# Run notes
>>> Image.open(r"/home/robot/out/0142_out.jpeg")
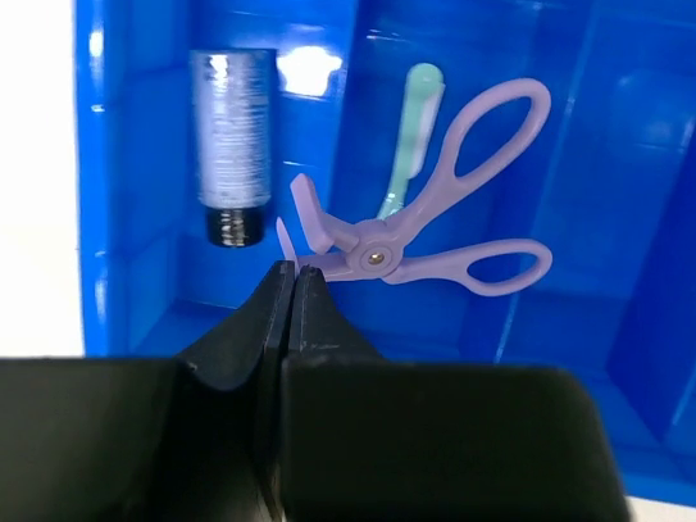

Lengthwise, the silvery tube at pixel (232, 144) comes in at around eighty-nine millimetres.
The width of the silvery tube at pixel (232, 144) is thirty-four millimetres.
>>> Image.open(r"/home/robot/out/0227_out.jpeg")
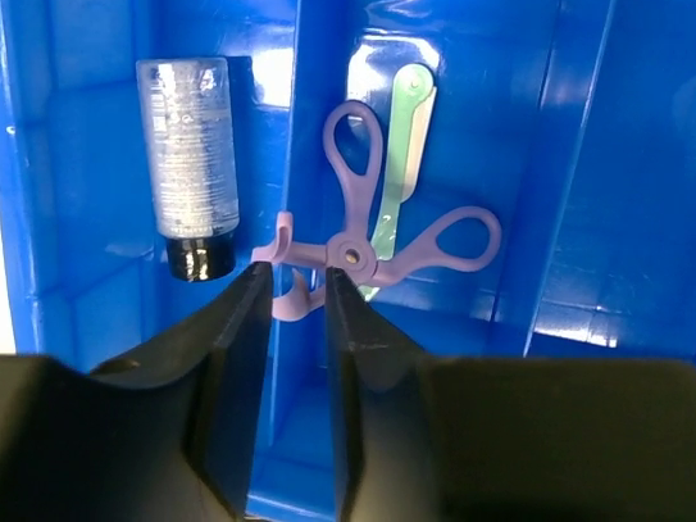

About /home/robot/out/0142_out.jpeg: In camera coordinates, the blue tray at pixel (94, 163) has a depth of one hundred eighty-eight millimetres.
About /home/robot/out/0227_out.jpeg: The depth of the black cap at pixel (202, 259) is two hundred ten millimetres.
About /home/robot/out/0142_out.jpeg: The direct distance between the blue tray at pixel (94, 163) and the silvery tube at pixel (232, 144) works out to fifty-nine millimetres.
